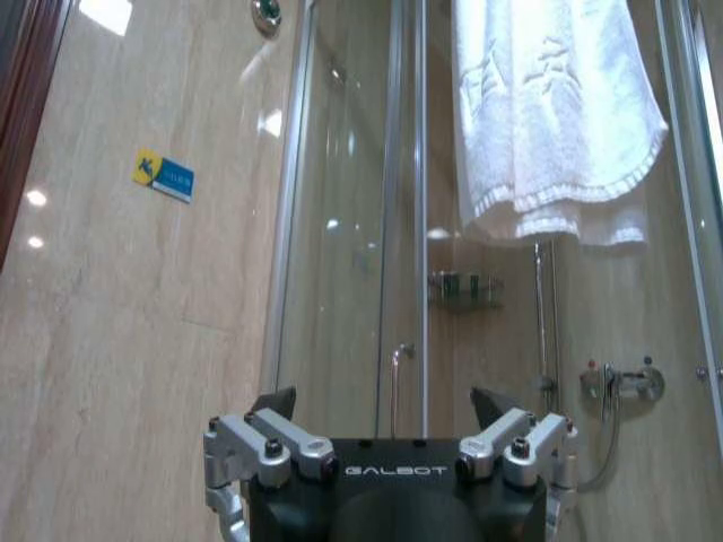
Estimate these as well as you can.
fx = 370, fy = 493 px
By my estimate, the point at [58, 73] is 28.8 inches from the camera.
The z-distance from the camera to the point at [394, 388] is 26.0 inches.
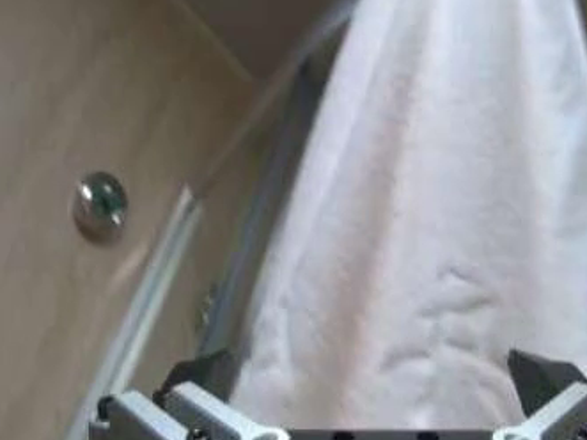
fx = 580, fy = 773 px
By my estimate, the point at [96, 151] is 43.5 inches from the camera.
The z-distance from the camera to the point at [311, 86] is 34.5 inches.
